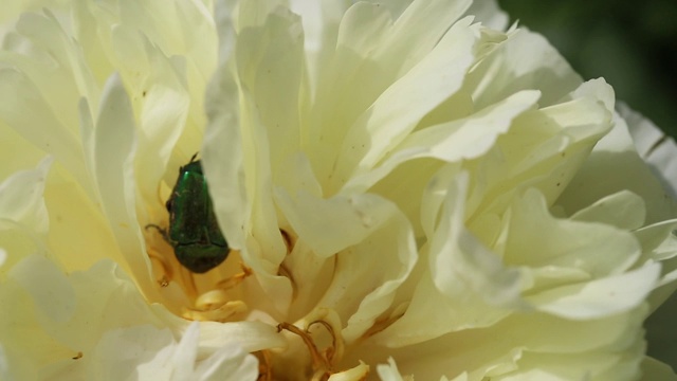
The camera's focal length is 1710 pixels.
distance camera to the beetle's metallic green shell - 25.9 cm
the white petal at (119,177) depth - 24.6 cm
